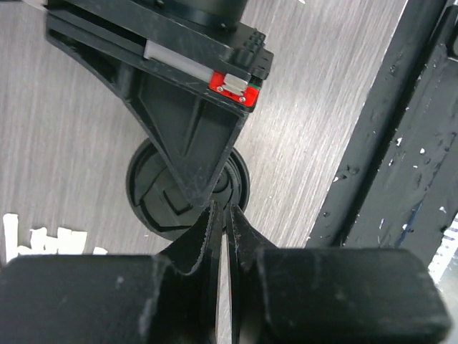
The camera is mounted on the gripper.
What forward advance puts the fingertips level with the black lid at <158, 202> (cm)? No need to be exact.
3 cm.
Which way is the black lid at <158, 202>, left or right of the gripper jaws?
Left.
